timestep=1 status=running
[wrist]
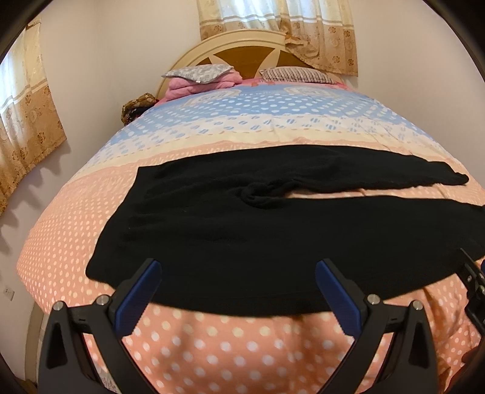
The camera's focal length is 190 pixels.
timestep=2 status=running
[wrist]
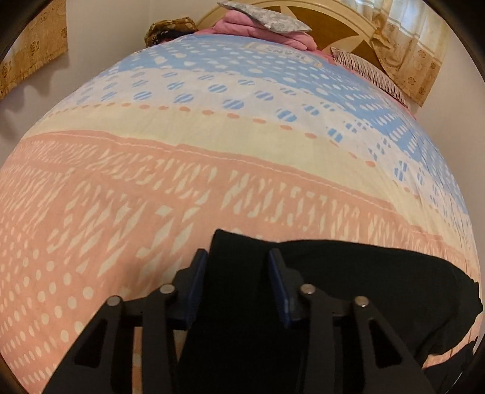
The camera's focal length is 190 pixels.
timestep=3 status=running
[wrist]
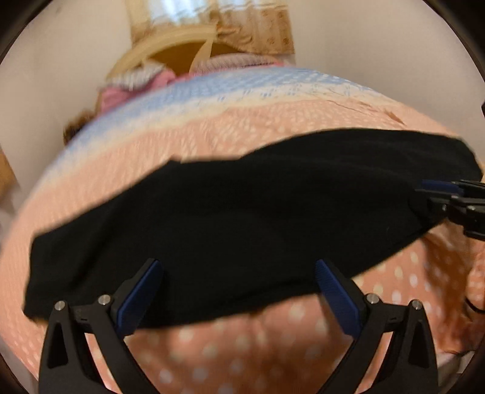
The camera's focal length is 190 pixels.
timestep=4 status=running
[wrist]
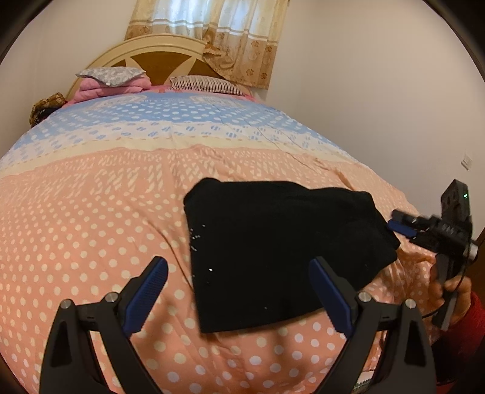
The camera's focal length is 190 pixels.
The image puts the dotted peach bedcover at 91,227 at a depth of 18.0 centimetres.
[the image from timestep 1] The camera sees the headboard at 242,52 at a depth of 125.7 centimetres.
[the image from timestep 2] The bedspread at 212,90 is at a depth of 23.7 centimetres.
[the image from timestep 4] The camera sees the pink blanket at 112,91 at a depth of 85.2 centimetres.
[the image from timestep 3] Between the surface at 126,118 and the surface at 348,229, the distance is 73.1 centimetres.
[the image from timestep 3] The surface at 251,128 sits 27.2 centimetres from the camera.
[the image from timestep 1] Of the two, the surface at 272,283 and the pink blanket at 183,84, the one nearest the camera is the surface at 272,283.
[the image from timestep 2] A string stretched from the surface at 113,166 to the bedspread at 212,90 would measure 18.3 centimetres.
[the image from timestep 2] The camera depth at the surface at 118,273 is 10.2 centimetres.
